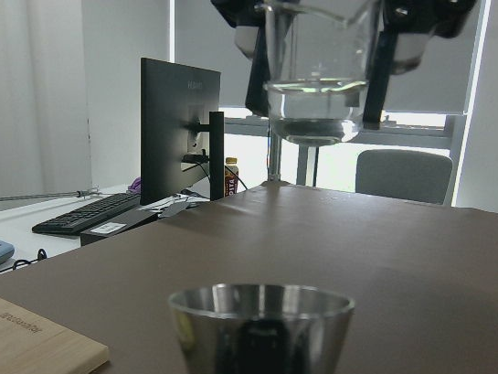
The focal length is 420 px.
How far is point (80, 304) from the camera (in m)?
0.576
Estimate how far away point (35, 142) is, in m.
2.473
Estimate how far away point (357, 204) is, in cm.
115.0
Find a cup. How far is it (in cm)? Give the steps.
Location: (321, 40)
Edge pixels: (270, 73), (368, 73)
Size in pixels = 368 - 270 = 98 px
Physical size ≈ 3.9 cm
Distance = focal length · physical size / size in pixels = 420 · 3.9 / 98 = 16.7 cm
